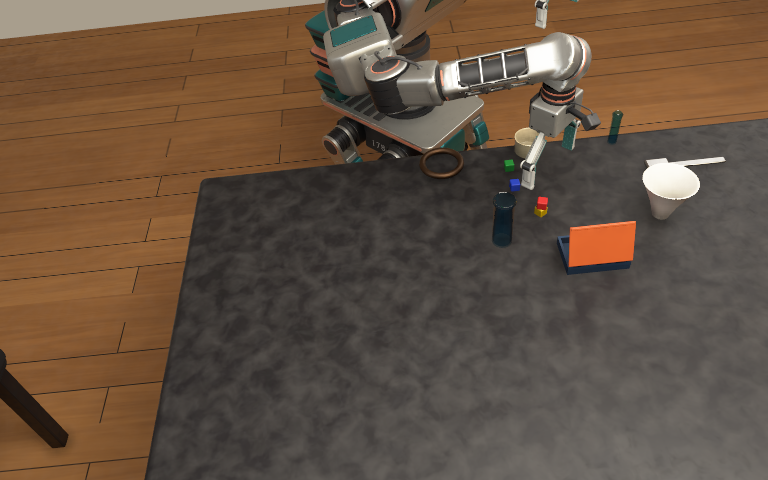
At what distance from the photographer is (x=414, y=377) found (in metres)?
1.235

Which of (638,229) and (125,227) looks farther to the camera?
(125,227)

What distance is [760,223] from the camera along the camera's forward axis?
1419 mm

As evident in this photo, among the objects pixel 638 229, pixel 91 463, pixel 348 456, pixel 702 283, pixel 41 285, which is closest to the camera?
pixel 348 456

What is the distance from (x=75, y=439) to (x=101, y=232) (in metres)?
0.914

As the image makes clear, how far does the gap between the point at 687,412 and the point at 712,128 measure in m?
0.820

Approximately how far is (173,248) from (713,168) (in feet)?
6.229

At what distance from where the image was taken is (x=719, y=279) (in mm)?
1328

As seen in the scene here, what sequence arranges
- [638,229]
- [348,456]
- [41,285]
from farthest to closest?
[41,285] → [638,229] → [348,456]

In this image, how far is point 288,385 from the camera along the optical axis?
1247mm

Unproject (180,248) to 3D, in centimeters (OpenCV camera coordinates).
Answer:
(-79.1, 3.3, 255.0)

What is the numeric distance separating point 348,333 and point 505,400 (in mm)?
335

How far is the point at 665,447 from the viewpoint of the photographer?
110.4 centimetres

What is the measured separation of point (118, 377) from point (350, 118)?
1.152 meters

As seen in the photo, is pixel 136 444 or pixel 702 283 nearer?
pixel 702 283

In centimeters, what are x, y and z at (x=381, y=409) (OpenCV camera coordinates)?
(-0.5, 30.9, 119.6)

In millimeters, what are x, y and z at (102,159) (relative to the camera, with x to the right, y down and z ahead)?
(-1276, -365, 2971)

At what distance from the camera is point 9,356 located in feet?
7.439

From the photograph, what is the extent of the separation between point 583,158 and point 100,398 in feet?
5.445

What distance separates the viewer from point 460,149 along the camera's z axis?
7.062ft

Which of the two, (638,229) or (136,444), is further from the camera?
(136,444)

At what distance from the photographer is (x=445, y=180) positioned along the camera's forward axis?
159.6cm

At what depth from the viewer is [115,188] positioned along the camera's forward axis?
2826 mm
